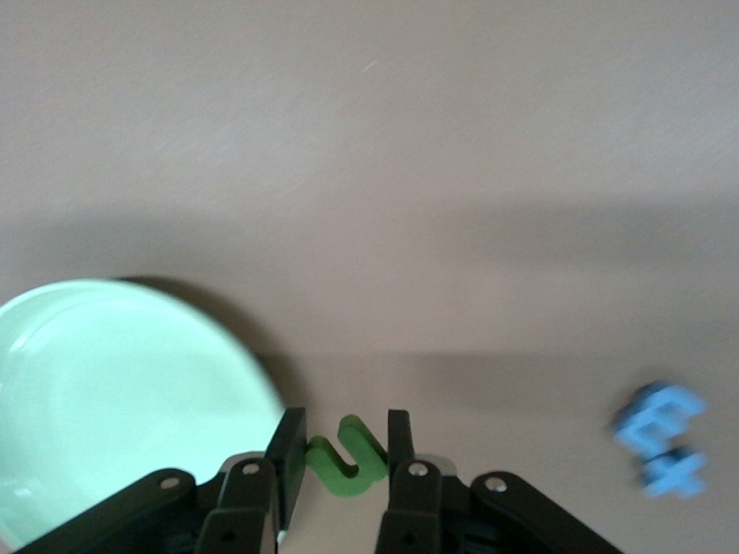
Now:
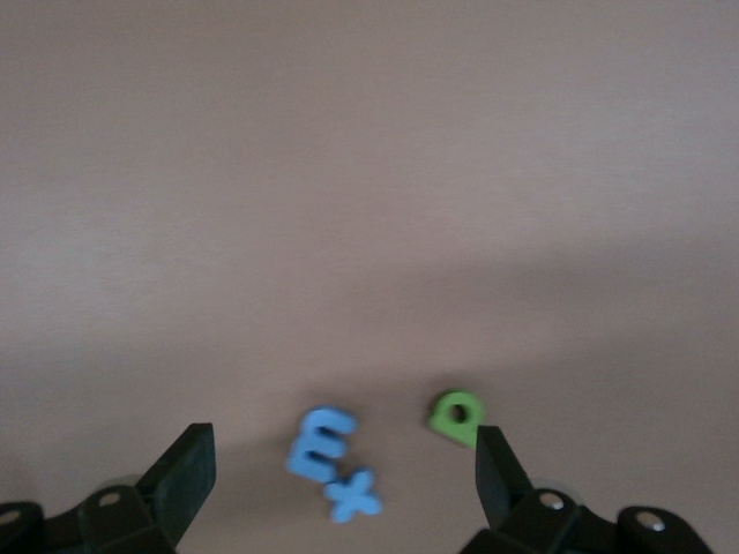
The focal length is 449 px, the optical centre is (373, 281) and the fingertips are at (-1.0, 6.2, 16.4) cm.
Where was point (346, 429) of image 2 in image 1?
[695, 410]
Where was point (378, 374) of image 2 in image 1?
out of view
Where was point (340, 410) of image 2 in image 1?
[692, 390]
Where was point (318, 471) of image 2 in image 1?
[652, 445]
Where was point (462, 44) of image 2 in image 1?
out of view
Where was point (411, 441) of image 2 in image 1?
out of view
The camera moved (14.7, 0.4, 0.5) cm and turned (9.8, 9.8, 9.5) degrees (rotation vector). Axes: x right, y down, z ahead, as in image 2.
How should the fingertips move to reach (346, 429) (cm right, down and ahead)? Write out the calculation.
Same point in image 1: (695, 410)
Lens distortion: small
With the camera's turn undone = (695, 410) rotated by (-9.8, -9.8, -9.5) degrees = (625, 432)
Disparity in x = 625 - 346 = 279 px
Pixels from centre = 625 - 373 = 252 px
Depth = (focal length · move right - pixels from centre · move ahead) / disparity = (449 · 14.7 - 252 · 0.5) / 279 = (6600.3 - 126) / 279 = 6474.3 / 279 = 23.2 cm
Right of the camera = (x - centre x) · depth / focal length = (346 - 373) · 23.2 / 449 = -1.4 cm
Down from the camera = (y - centre y) · depth / focal length = (429 - 281) · 23.2 / 449 = 7.6 cm
Offset = (right, down, depth) - fingertips = (-1.4, 7.6, 23.2) - (-1.0, 6.2, 16.4) = (-0.4, 1.4, 6.8) cm
Between the fingers? no
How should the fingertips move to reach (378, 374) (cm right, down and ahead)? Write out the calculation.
Same point in image 1: out of view, so can't triangulate
Depth ≈ 23.6 cm
Right of the camera = (x - centre x) · depth / focal length = (378 - 373) · 23.6 / 449 = 0.3 cm
Down from the camera = (y - centre y) · depth / focal length = (374 - 281) · 23.6 / 449 = 4.9 cm
Offset = (right, down, depth) - fingertips = (0.3, 4.9, 23.6) - (-1.0, 6.2, 16.4) = (1.3, -1.3, 7.2) cm
Between the fingers? no
